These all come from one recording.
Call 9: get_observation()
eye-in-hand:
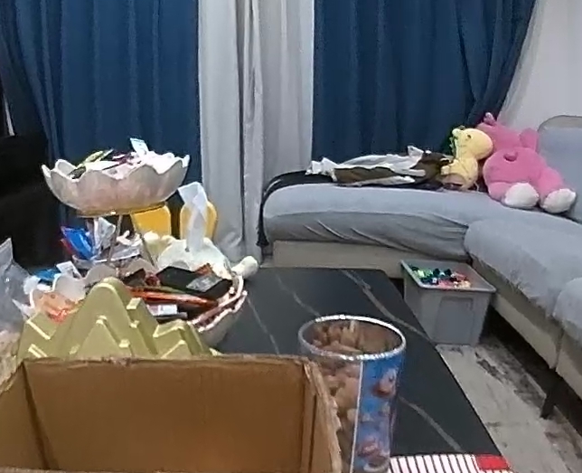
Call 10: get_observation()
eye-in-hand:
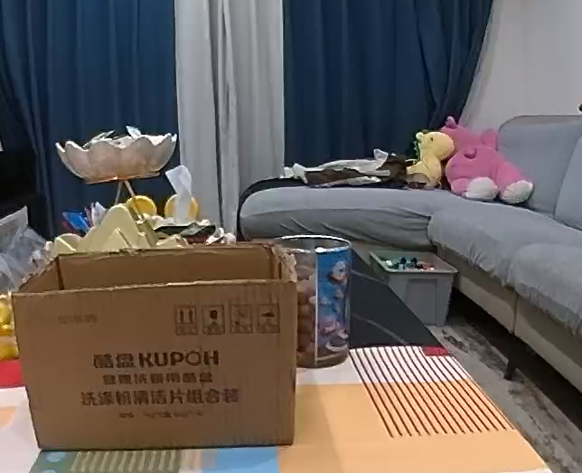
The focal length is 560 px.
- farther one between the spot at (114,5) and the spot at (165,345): The spot at (114,5)
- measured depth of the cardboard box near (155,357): 0.43 meters
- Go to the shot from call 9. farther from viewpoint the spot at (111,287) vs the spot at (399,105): The spot at (399,105)
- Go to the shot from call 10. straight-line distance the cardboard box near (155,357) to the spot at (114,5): 2.76 meters
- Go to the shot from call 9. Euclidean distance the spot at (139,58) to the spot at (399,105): 1.29 meters
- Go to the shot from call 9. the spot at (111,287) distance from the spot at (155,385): 0.10 meters
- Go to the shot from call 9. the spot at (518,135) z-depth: 2.70 meters
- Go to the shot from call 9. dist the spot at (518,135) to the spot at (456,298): 1.35 meters
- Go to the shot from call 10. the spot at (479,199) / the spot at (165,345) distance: 2.22 meters
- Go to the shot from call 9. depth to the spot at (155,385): 0.41 meters
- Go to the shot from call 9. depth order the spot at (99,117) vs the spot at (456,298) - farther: The spot at (99,117)
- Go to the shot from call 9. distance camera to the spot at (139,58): 2.59 meters
